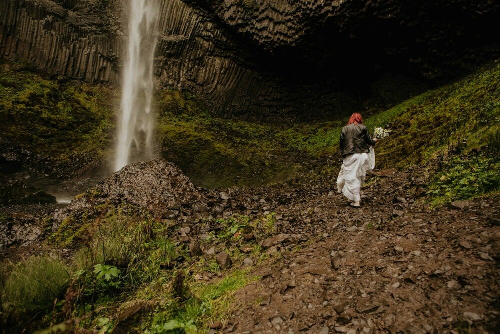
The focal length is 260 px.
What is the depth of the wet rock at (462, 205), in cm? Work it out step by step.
Edges: (450, 205), (471, 204)
Real span ≈ 26.9 cm
Apparent span = sqrt((471 - 450)^2 + (205 - 204)^2) = 21 px
Depth = focal length * real span / apparent span = 260 * 26.9 / 21 = 333.0 cm
